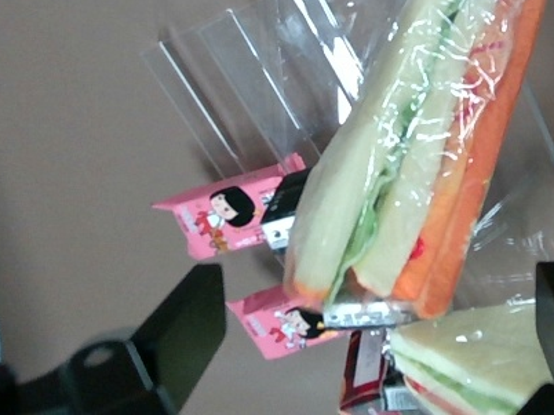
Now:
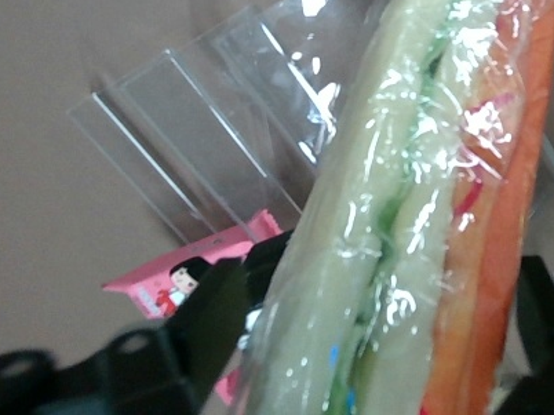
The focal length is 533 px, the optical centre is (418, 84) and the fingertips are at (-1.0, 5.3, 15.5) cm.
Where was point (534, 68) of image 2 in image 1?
[522, 28]
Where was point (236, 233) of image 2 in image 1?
[267, 171]
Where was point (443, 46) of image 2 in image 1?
[460, 4]
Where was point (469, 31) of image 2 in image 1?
out of view
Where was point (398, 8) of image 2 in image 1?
out of view
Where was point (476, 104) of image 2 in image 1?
[479, 45]
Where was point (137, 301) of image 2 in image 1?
[179, 219]
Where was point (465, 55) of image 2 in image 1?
[474, 12]
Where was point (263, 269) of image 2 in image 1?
[295, 189]
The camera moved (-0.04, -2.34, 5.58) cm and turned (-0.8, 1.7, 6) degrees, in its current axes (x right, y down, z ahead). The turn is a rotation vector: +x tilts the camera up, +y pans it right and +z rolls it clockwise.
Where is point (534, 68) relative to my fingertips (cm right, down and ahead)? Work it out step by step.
In image 1: (522, 28)
Lens distortion: small
With the camera's turn undone = (522, 28) rotated by (0.8, -1.7, -6) degrees = (499, 11)
Parallax in y = 11 - 68 = -57 px
Pixels from centre = 11 - 84 = -73 px
Depth = (focal length * move down - pixels from centre * move ahead) / parallax = (533 * (-2.34) - (-73) * 5.58) / (-57) = (-1247.22 - (-407.34)) / (-57) = -839.88 / (-57) = 14.7 cm
Right of the camera = (x - centre x) * depth / focal length = (534 - 418) * 14.7 / 533 = 3.2 cm
Down from the camera = (y - centre y) * depth / focal length = (68 - 84) * 14.7 / 533 = -0.4 cm
Offset = (right, down, depth) - fingertips = (3.2, -0.4, 14.7) - (-1.0, 5.3, 15.5) = (4.2, -5.7, -0.8) cm
Would closing now pinch that exact spot? no
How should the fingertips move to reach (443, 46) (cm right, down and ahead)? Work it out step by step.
In image 1: (460, 4)
Lens distortion: small
With the camera's turn undone = (460, 4) rotated by (0.8, -1.7, -6) degrees = (435, -7)
Parallax in y = -7 - 46 = -53 px
Pixels from centre = -7 - 84 = -91 px
Depth = (focal length * move down - pixels from centre * move ahead) / parallax = (533 * (-2.34) - (-91) * 5.58) / (-53) = (-1247.22 - (-507.78)) / (-53) = -739.44 / (-53) = 14.0 cm
Right of the camera = (x - centre x) * depth / focal length = (443 - 418) * 14.0 / 533 = 0.7 cm
Down from the camera = (y - centre y) * depth / focal length = (46 - 84) * 14.0 / 533 = -1.0 cm
Offset = (right, down, depth) - fingertips = (0.7, -1.0, 14.0) - (-1.0, 5.3, 15.5) = (1.7, -6.3, -1.5) cm
Would closing now pinch that exact spot? no
